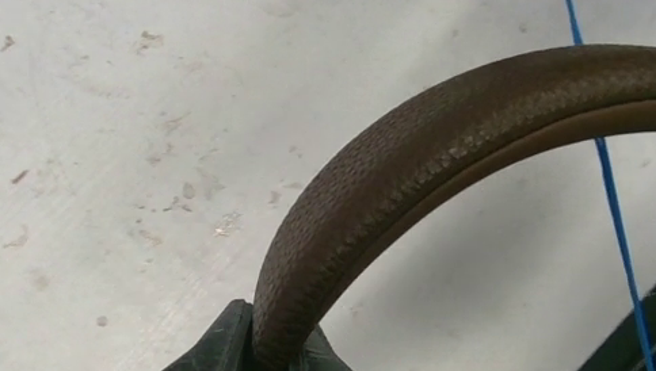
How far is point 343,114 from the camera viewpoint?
39.4 centimetres

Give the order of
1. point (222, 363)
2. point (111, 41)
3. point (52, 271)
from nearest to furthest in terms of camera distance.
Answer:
1. point (222, 363)
2. point (52, 271)
3. point (111, 41)

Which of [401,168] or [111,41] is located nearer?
[401,168]

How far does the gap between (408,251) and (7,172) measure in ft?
0.877

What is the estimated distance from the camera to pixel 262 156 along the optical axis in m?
0.386

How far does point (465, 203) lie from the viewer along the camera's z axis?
38.7 centimetres

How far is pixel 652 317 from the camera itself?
378mm

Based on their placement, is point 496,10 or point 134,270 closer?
point 134,270

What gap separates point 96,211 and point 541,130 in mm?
334

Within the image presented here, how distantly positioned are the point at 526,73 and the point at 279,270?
0.054 meters

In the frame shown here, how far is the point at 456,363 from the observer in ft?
1.204

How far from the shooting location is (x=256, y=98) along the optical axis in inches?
15.49

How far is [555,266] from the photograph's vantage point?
381 mm

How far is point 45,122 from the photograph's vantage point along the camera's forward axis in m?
0.383

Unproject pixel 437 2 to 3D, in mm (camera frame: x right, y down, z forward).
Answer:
(72, -122, 412)

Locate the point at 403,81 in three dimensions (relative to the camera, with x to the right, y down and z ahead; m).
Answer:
(0.049, -0.067, 0.400)

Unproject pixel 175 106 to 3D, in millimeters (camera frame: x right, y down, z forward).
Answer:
(-101, -52, 390)

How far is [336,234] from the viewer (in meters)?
0.096

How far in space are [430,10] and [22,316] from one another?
33.5 centimetres

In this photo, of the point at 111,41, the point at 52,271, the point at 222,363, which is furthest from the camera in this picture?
the point at 111,41

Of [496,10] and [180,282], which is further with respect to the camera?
[496,10]

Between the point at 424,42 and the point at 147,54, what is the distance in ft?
0.608

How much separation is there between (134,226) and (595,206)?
0.982 feet
